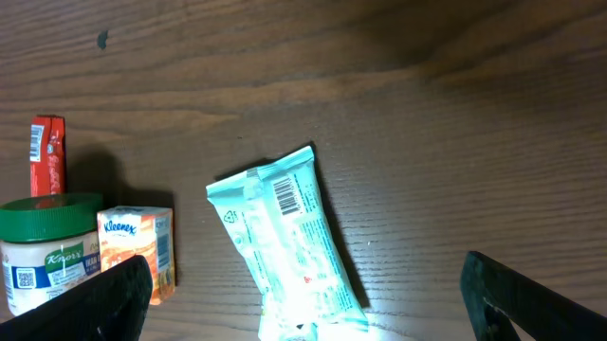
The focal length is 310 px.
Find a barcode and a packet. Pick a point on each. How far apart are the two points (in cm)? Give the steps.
Barcode: at (283, 186), depth ≈ 21.3 cm
Packet: at (136, 227), depth ≈ 23.0 cm
Difference across the image ≈ 11.6 cm
Depth difference = 23.0 - 21.3 = 1.7 cm
Straight-line distance = √(difference across the image² + depth difference²) = √(11.6² + 1.7²) = 11.7 cm
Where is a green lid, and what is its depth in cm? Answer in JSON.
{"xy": [51, 217], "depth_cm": 22.2}
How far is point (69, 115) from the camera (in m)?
0.27
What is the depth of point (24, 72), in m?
0.28
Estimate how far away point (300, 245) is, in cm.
20.9
